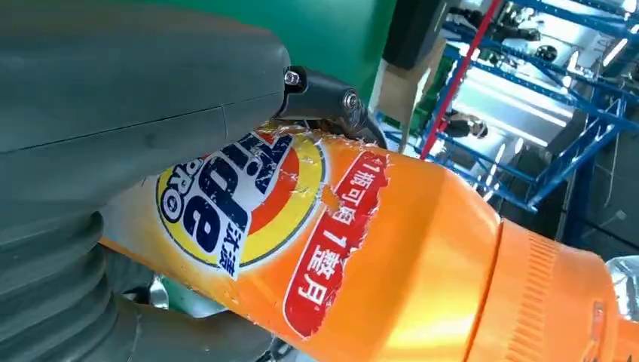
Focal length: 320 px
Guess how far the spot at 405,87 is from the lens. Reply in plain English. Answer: The range from the camera to the spot at 405,87 is 900 mm.
